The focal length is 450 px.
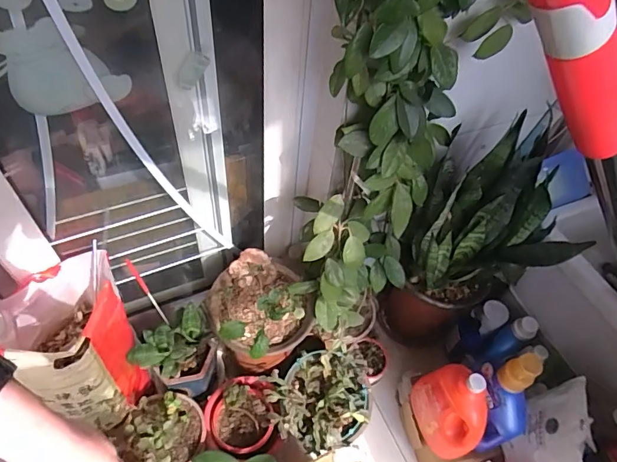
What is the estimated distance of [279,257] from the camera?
1200mm

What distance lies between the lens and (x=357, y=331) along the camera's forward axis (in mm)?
1170

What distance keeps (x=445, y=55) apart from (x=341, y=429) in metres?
0.769

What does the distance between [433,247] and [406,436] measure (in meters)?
0.552

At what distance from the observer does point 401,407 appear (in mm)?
1174

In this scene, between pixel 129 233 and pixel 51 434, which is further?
pixel 129 233

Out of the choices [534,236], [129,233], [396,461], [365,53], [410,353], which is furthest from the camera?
[410,353]

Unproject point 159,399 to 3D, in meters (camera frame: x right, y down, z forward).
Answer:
(-0.318, 0.359, 0.964)

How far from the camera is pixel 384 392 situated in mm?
1215

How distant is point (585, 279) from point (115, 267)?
1.102m

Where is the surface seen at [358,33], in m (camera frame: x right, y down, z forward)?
(0.067, -0.262, 0.600)

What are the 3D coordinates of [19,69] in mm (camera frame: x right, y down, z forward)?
(-397, -222, 621)

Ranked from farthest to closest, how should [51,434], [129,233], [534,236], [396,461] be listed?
[396,461] → [129,233] → [534,236] → [51,434]

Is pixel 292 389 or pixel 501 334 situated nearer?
pixel 292 389

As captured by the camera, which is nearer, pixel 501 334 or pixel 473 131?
pixel 473 131

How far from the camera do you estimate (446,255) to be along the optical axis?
96.0 cm

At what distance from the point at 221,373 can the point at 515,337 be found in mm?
756

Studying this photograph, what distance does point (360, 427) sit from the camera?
0.967 m

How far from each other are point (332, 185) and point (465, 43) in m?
0.345

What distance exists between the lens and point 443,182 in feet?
3.098

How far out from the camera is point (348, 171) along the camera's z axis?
2.649ft

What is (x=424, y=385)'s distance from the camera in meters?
1.023

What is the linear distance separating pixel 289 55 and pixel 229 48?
0.554m
